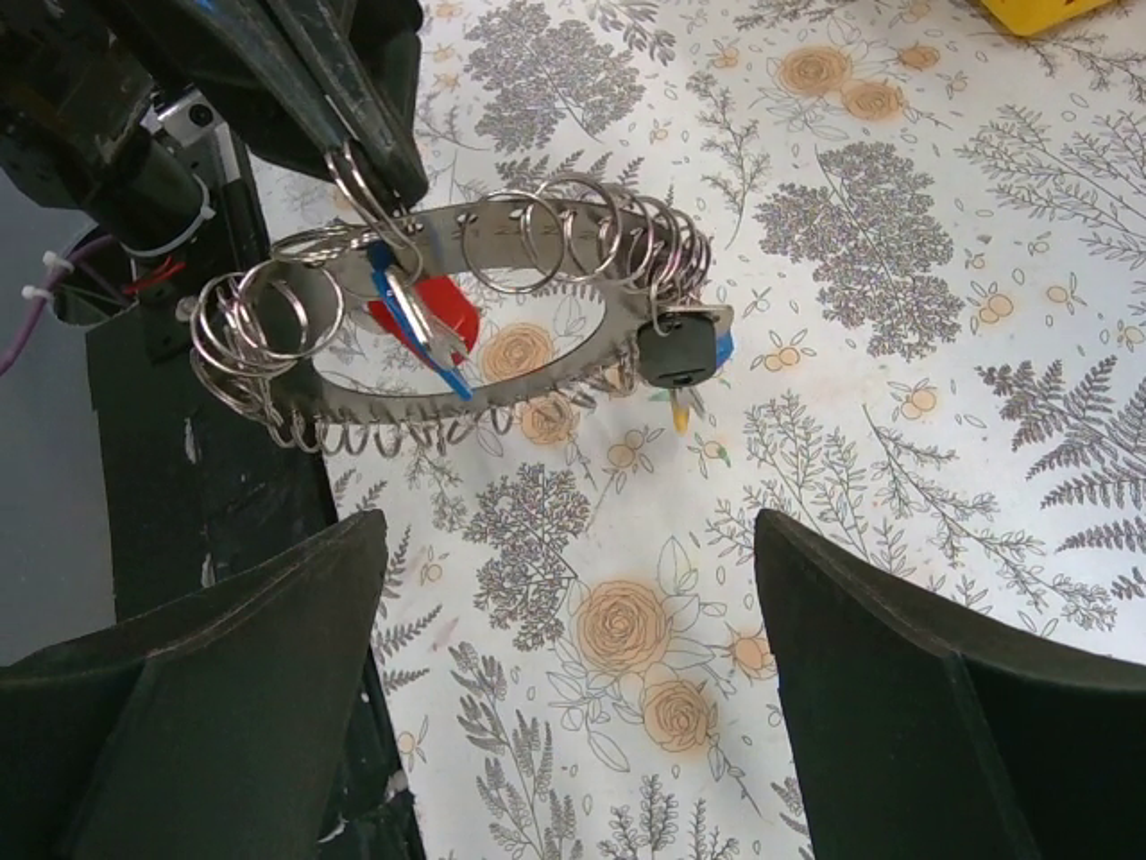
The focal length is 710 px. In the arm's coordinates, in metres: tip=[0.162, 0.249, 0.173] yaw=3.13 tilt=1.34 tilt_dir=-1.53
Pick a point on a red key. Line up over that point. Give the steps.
Red key: at (443, 296)
Going straight down, the gripper lands at: (657, 653)
Offset right in the image: about -0.026 m
Offset up in the image: about 0.052 m
Image right, in the arm's axes = (cos(yaw), sin(yaw)) = (cos(3.13), sin(3.13)) = (-1.000, 0.012)
Image up, in the arm's axes = (-sin(yaw), cos(yaw)) = (-0.012, -1.000)
Move = offset right * image right + offset up * image up = -0.026 * (-1.000, 0.012) + 0.052 * (-0.012, -1.000) = (0.025, -0.052) m
Target = tip + move = (0.162, 0.249) + (0.025, -0.052) = (0.187, 0.197) m
Distance to move = sqrt(0.025^2 + (-0.052)^2) = 0.058 m
Lined up already (within 0.02 m)? 0.058 >= 0.02, so no
